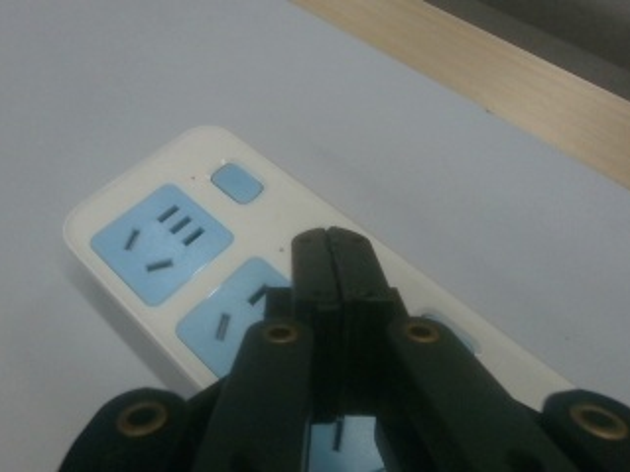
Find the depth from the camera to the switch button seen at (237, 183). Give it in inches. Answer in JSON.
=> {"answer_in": 5.9}
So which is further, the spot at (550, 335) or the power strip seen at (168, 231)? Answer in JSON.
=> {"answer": "spot at (550, 335)"}
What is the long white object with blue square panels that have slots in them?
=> It is a power strip.
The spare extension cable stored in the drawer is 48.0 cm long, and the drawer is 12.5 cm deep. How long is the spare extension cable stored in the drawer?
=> The spare extension cable is 48.0 cm long.
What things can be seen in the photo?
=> A power strip on a pale surface, a strip of light wood, and the dark jaws of a gripper are in view.
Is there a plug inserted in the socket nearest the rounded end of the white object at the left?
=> No, nothing is plugged into that socket.
